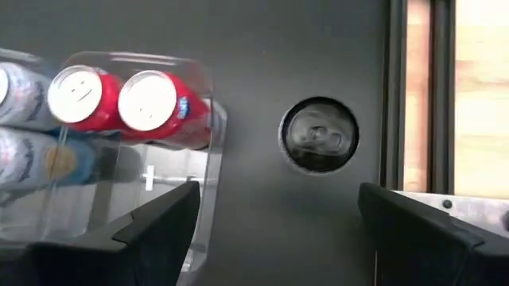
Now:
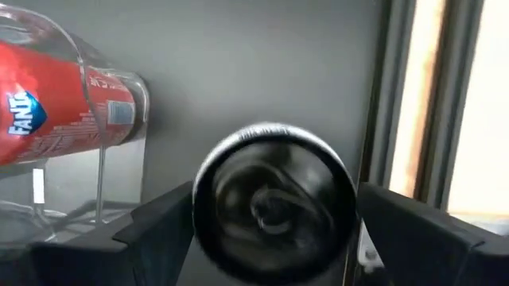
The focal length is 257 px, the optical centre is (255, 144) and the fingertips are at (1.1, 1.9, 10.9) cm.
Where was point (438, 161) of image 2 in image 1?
[442, 155]
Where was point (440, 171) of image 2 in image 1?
[443, 164]
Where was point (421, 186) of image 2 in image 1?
[431, 176]
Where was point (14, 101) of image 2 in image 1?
[181, 100]
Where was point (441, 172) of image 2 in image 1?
[445, 164]
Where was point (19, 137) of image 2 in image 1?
[179, 120]
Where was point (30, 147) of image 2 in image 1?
[181, 127]
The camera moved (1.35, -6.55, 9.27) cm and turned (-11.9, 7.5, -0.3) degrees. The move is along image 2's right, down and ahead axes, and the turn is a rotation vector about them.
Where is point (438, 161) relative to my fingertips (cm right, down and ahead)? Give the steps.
Match in image 1: (442, 155)
Lens distortion: small
Corrected for the turn = (442, 155) rotated by (11.9, -7.5, 0.3) degrees = (397, 103)
Disparity in y = 103 - 161 = -58 px
Pixels from centre = 103 - 144 = -41 px
Depth = (focal length * move down - pixels from centre * move ahead) / disparity = (257 * (-6.55) - (-41) * 9.27) / (-58) = (-1683.35 - (-380.07)) / (-58) = -1303.28 / (-58) = 22.5 cm
Right of the camera ~ 16.2 cm
Down from the camera ~ 1.5 cm
From the fingertips = (right, down, depth) - fingertips = (16.2, 1.5, 22.5) - (1.1, 1.9, 10.9) = (15.1, -0.4, 11.6) cm
Would the fingertips close on that exact spot? no
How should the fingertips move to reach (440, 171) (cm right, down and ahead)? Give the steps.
Match in image 1: (443, 164)
Lens distortion: small
Corrected for the turn = (443, 164) rotated by (11.9, -7.5, 0.3) degrees = (396, 112)
Disparity in y = 112 - 171 = -59 px
Pixels from centre = 112 - 144 = -32 px
Depth = (focal length * move down - pixels from centre * move ahead) / disparity = (257 * (-6.55) - (-32) * 9.27) / (-59) = (-1683.35 - (-296.64)) / (-59) = -1386.71 / (-59) = 23.5 cm
Right of the camera ~ 17.1 cm
Down from the camera ~ 2.5 cm
From the fingertips = (right, down, depth) - fingertips = (17.1, 2.5, 23.5) - (1.1, 1.9, 10.9) = (16.0, 0.6, 12.6) cm
Would the fingertips close on that exact spot? no
